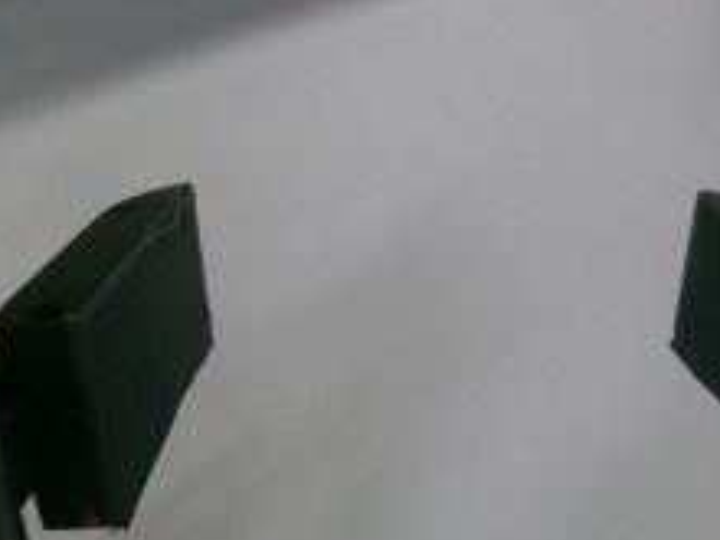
(1) Say the depth of the spot at column 368, row 224. Give it in centimeters.
Solution: 18.4
(2) Please give distance of the spot at column 541, row 459 from the spot at column 551, row 531. Give it in centimeters.
Solution: 1.6
(3) How far off is the spot at column 368, row 224 from the spot at column 270, row 103? Give it in centimeters.
Solution: 4.5
(4) Depth-wise, which is further back, the spot at column 312, row 119 or the spot at column 551, row 531?
Solution: spot at column 312, row 119
(5) Need depth of the spot at column 270, row 103 from the camera. Give it in centimeters.
Solution: 19.6
(6) Guess how far the spot at column 541, row 459 is from the lens. Give it in centimeters.
Solution: 16.4
(7) Measure the spot at column 312, row 119 to the spot at column 54, row 50, straight line. Give it in centimeters.
Solution: 7.0
